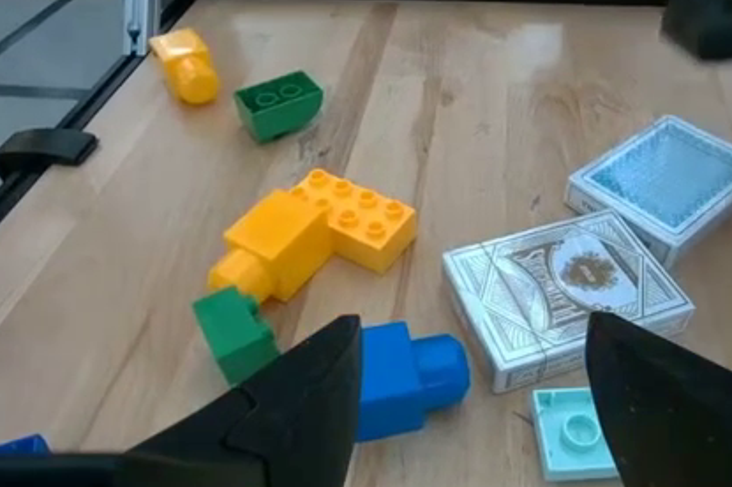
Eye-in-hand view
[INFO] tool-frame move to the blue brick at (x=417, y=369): left by 0.01m, down by 0.06m and forward by 0.08m
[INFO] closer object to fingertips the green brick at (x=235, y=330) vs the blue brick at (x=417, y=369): the blue brick
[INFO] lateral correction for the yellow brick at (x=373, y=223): left
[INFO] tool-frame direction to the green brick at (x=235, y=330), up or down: down
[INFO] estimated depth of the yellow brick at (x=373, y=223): 0.27m
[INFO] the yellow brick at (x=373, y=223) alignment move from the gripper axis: left by 0.03m and down by 0.03m
